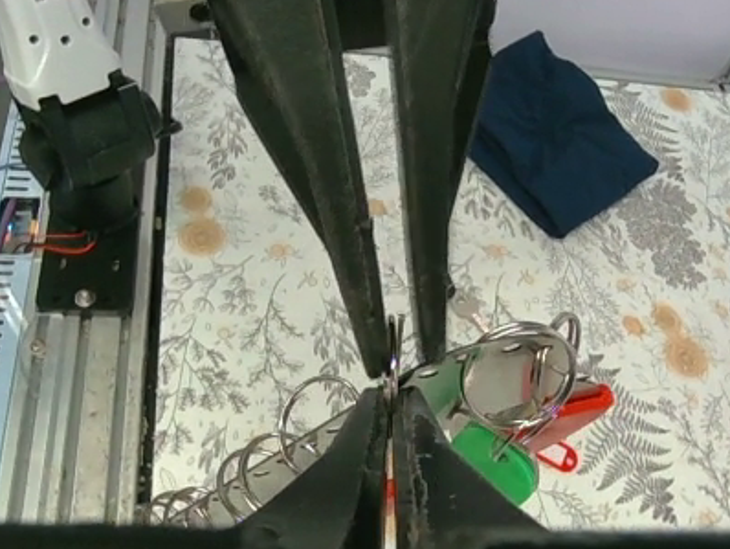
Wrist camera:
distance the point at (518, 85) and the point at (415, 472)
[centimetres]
71.6

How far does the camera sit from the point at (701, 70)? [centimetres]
94.8

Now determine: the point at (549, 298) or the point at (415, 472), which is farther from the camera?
point at (549, 298)

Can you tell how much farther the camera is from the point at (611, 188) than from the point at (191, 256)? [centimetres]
11.0

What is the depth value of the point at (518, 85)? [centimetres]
75.8

